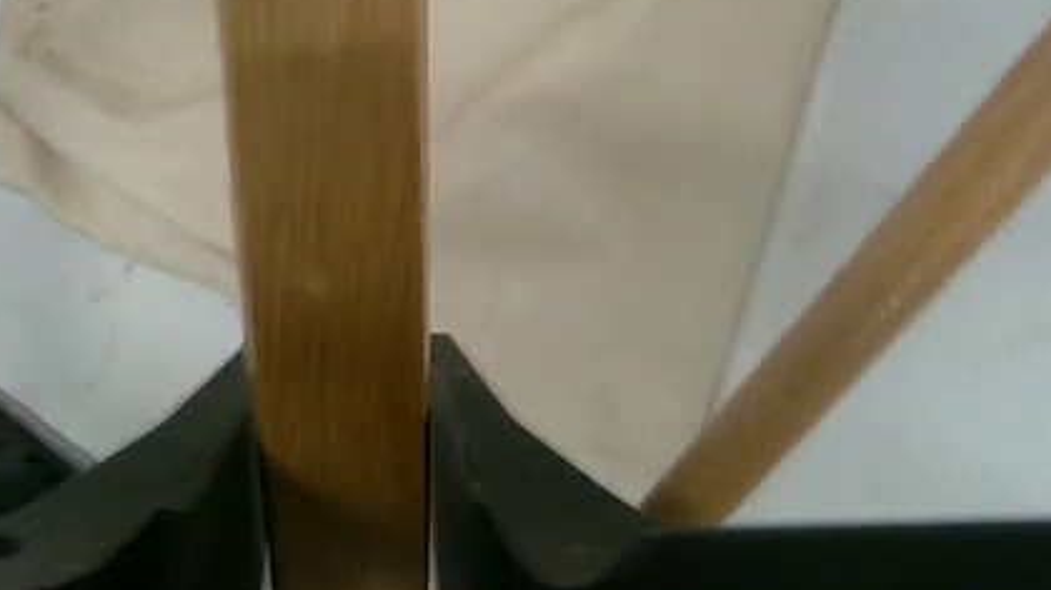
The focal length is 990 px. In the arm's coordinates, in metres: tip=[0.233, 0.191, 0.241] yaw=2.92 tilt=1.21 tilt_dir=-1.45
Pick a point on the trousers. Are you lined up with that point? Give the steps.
Trousers: at (631, 26)
Going straight down, the gripper lands at: (833, 392)
Offset right in the image ≈ -0.055 m
Offset up in the image ≈ 0.133 m
Image right, in the arm's axes = (cos(yaw), sin(yaw)) = (cos(2.92), sin(2.92)) = (-0.976, 0.220)
Image up, in the arm's axes = (-sin(yaw), cos(yaw)) = (-0.220, -0.976)
Move = offset right * image right + offset up * image up = -0.055 * (-0.976, 0.220) + 0.133 * (-0.220, -0.976) = (0.024, -0.142) m
New position = tip + move = (0.233, 0.191) + (0.024, -0.142) = (0.257, 0.049) m
Length of the move = sqrt(0.024^2 + (-0.142)^2) = 0.144 m
Lined up (within 0.02 m)? 0.144 >= 0.02, so no
